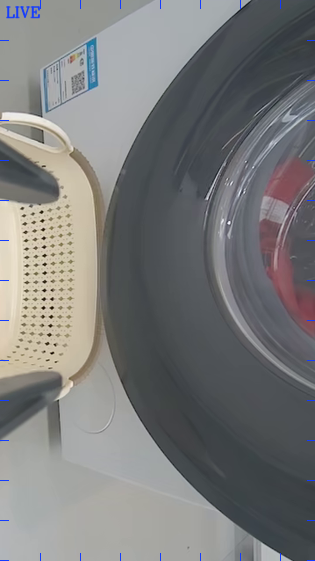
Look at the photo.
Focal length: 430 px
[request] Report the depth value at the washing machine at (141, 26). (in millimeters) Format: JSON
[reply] {"estimate_mm": 503}
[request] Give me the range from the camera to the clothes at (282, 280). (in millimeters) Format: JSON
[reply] {"estimate_mm": 462}
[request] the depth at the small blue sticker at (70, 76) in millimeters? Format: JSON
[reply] {"estimate_mm": 565}
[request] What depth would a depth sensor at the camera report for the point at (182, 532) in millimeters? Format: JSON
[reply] {"estimate_mm": 937}
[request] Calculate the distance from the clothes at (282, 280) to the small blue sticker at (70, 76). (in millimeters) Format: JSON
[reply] {"estimate_mm": 381}
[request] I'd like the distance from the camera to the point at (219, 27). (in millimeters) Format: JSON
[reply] {"estimate_mm": 417}
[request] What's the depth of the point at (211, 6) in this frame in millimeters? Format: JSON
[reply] {"estimate_mm": 453}
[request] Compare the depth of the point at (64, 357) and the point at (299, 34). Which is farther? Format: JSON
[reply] {"estimate": "point at (64, 357)"}
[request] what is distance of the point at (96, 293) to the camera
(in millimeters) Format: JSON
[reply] {"estimate_mm": 521}
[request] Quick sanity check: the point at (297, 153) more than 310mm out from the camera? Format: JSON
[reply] {"estimate": true}
